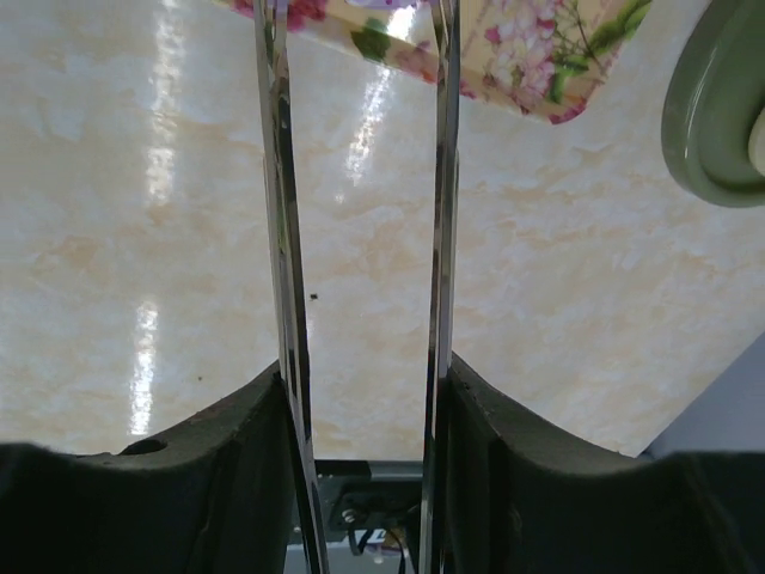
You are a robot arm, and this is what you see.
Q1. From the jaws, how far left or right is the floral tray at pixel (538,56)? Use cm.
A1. Probably 8.2 cm right.

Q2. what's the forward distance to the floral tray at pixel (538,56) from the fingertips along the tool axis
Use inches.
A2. 6.2 in more.

